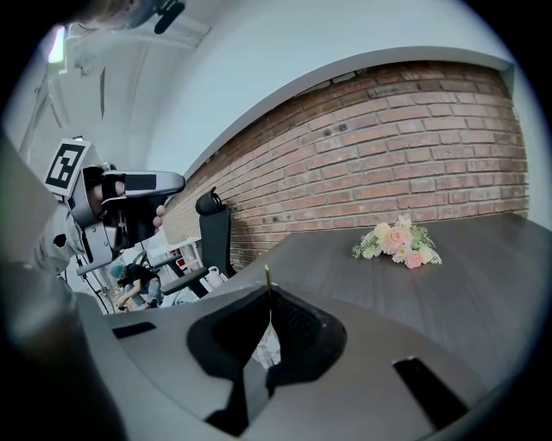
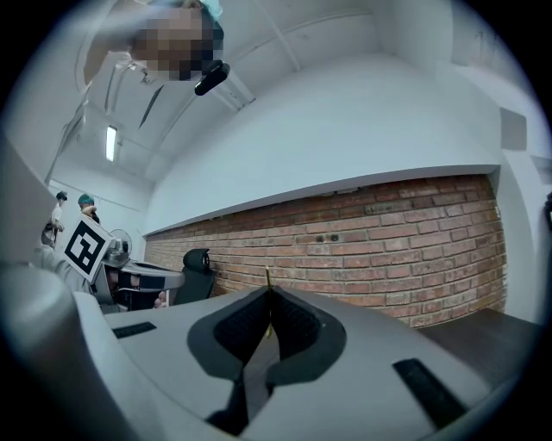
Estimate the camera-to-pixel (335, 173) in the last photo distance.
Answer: About 522 millimeters.
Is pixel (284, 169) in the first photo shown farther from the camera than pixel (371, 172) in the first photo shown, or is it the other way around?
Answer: Pixel (284, 169) in the first photo shown is further away.
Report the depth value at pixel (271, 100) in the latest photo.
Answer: The camera is 978 millimeters from pixel (271, 100) in the latest photo.
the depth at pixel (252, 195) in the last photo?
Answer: The camera is 741 millimeters from pixel (252, 195) in the last photo.
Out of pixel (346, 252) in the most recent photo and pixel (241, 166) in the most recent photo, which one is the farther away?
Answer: It's pixel (241, 166) in the most recent photo.
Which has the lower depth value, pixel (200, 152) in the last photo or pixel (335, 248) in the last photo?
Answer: Pixel (335, 248) in the last photo is nearer.
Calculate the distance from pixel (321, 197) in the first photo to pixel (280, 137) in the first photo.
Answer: My estimate is 373 millimeters.
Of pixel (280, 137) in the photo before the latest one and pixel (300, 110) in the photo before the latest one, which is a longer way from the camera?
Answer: It's pixel (280, 137) in the photo before the latest one.
